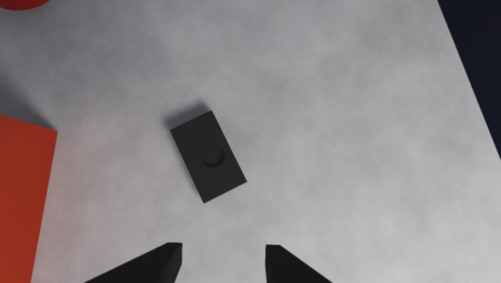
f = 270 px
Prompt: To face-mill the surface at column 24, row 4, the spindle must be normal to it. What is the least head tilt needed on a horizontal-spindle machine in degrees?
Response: 0 deg

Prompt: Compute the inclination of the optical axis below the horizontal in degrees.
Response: 80 deg

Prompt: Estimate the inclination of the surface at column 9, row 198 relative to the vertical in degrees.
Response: 0 deg

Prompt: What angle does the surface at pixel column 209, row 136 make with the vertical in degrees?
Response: 90 deg

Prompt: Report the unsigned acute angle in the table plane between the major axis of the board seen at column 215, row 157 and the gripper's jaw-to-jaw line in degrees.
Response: 62 deg

